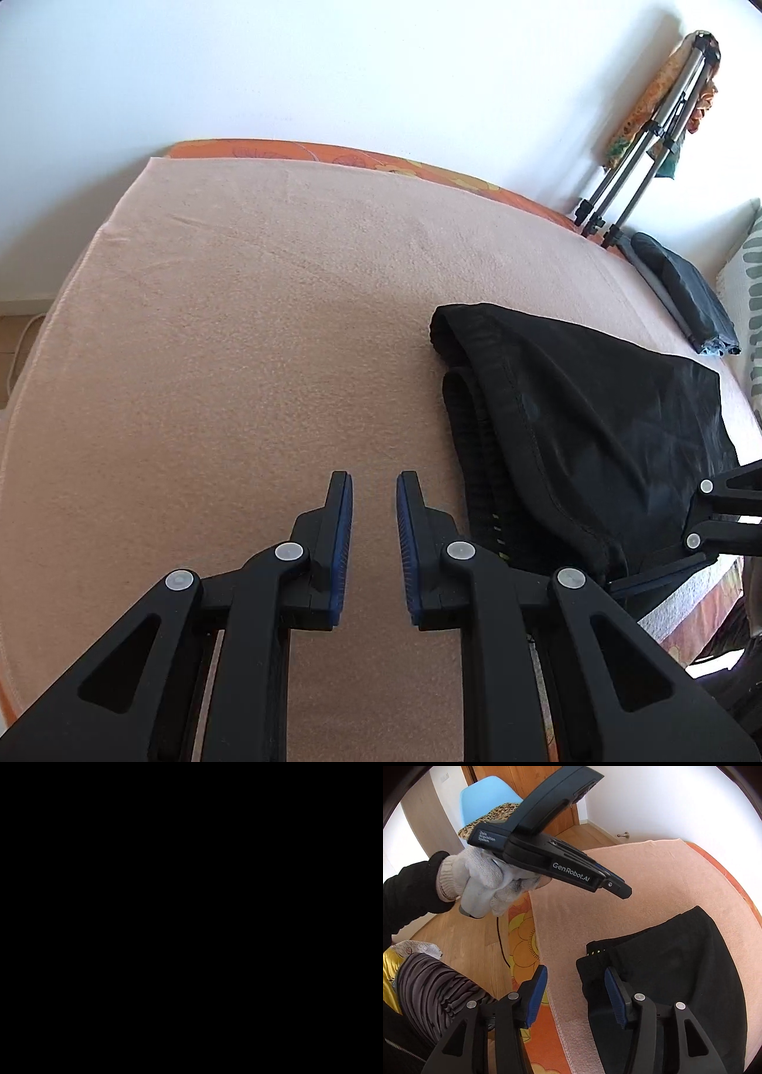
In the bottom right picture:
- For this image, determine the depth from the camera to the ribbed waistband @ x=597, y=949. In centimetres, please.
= 17.5
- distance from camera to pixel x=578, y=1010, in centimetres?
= 15.3
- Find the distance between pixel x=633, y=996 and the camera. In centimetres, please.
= 7.4
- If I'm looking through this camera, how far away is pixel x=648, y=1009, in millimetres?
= 61
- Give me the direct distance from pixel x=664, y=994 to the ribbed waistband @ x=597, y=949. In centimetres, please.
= 10.4
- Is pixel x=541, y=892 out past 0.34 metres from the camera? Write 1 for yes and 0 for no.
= 0
